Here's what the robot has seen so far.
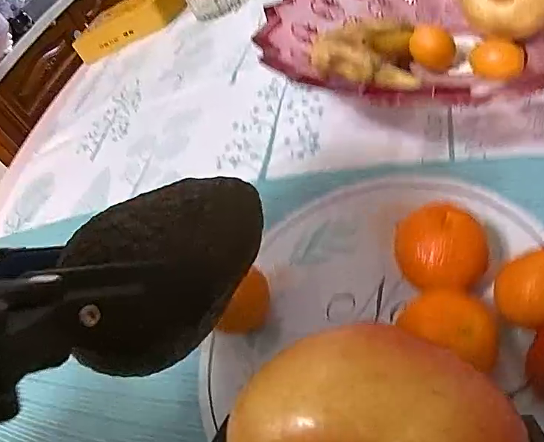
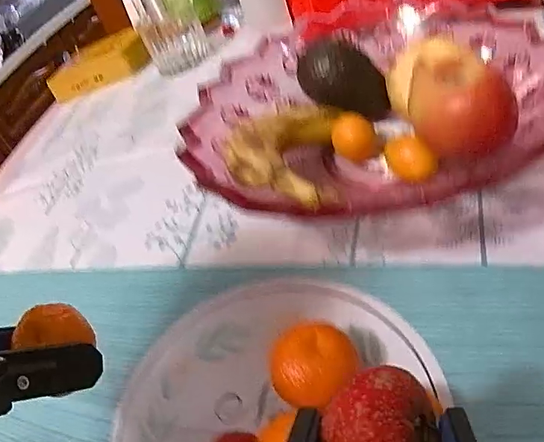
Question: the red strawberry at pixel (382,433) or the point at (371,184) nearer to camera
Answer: red strawberry at pixel (382,433)

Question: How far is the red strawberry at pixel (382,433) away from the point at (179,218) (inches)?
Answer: 11.7

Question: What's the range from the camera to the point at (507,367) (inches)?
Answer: 7.8

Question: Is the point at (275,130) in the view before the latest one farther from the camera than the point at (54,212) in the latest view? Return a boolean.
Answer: false

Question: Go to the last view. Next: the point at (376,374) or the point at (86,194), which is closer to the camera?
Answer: point at (376,374)

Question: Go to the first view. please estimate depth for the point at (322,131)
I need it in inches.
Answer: 12.7

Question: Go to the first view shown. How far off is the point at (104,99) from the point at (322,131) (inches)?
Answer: 14.2

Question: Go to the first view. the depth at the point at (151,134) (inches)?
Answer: 17.0

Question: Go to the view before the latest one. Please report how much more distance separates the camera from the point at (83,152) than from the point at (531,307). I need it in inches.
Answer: 12.9

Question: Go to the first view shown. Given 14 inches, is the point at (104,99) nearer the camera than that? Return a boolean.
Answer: false

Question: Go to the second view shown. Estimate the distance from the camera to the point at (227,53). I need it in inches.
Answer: 22.9

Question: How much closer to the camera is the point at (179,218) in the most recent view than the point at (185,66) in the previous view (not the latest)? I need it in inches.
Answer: 5.0

